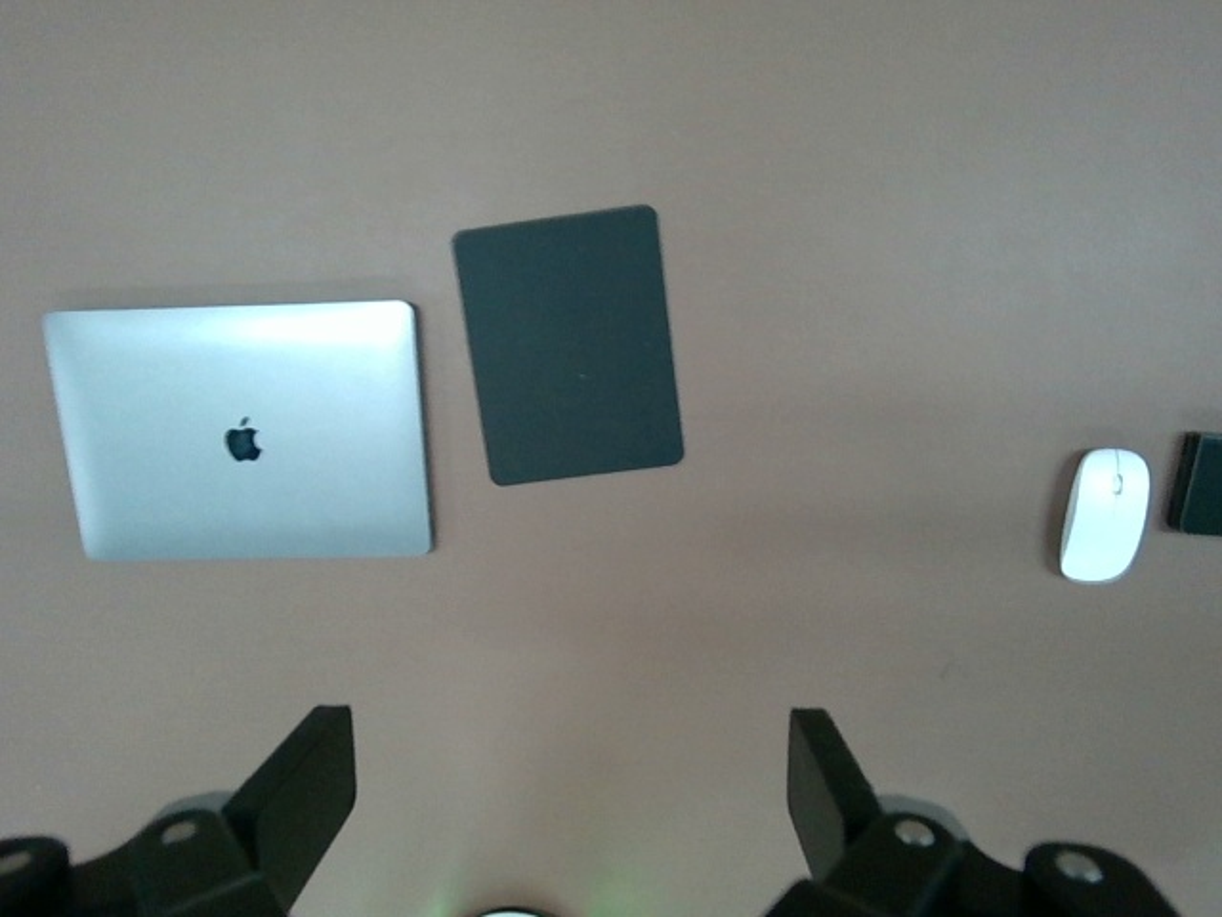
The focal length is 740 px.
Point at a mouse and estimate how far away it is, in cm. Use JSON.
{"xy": [1110, 497], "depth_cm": 59.3}
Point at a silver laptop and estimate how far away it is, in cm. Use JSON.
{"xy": [235, 430], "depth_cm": 61.1}
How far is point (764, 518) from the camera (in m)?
0.625
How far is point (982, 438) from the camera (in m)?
0.609
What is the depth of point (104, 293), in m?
0.598
